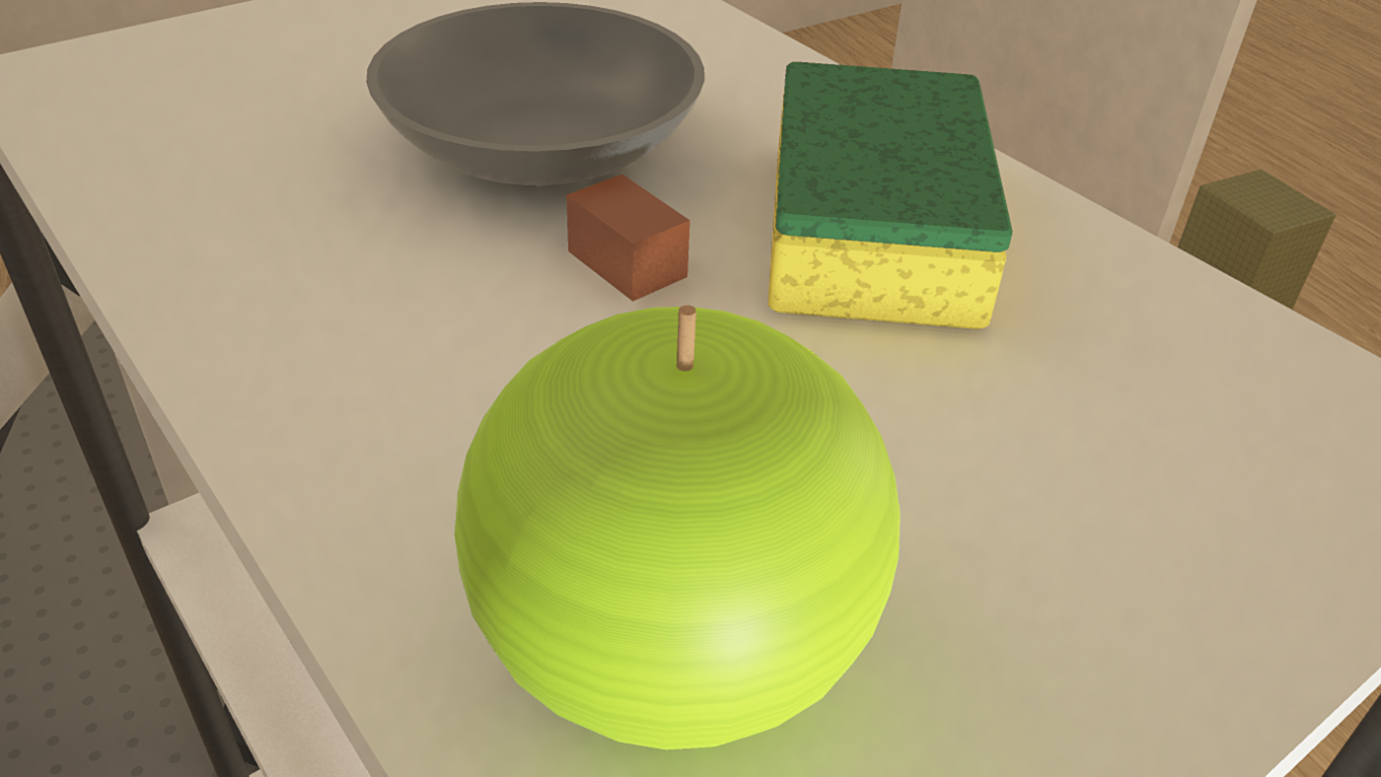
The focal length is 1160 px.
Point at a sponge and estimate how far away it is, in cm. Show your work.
Pixel: (887, 198)
Opposite edges: (775, 187), (1006, 204)
Span in pixels = √((1006 - 775)² + (204 - 187)²) = 232 px
Actual span ≈ 5.6 cm
Depth = focal length · actual span / span in pixels = 1160 · 5.6 / 232 = 28.0 cm
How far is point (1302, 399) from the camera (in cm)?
27.5
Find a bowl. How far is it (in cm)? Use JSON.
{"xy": [536, 90], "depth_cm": 37.1}
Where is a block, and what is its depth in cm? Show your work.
Pixel: (627, 237)
Opposite edges: (572, 192), (684, 278)
Span in pixels = √((684 - 572)² + (278 - 192)²) = 141 px
Actual span ≈ 3.6 cm
Depth = focal length · actual span / span in pixels = 1160 · 3.6 / 141 = 29.6 cm
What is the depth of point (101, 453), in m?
0.484
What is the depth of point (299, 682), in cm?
45.9
